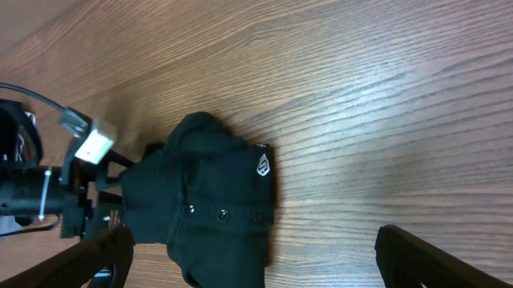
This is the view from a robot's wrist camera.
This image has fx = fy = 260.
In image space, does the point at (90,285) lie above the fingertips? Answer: no
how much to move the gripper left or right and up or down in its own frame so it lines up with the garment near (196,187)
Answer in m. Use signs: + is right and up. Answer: (-0.063, -0.089)
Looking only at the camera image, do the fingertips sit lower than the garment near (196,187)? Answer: yes
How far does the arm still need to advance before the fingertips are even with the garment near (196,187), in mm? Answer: 163
